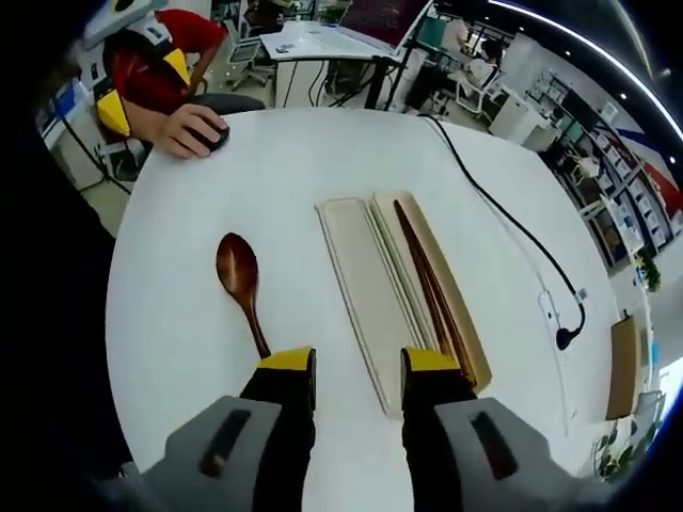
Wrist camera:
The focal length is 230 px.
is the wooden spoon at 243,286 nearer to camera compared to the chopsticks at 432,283 yes
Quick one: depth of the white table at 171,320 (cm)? 15.3 centimeters
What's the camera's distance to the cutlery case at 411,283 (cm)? 21.7 centimeters
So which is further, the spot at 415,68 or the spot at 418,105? the spot at 418,105
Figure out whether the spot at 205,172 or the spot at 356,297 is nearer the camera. the spot at 356,297
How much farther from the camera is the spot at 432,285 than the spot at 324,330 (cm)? 3.5 centimeters
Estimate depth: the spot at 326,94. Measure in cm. 181.4 centimeters
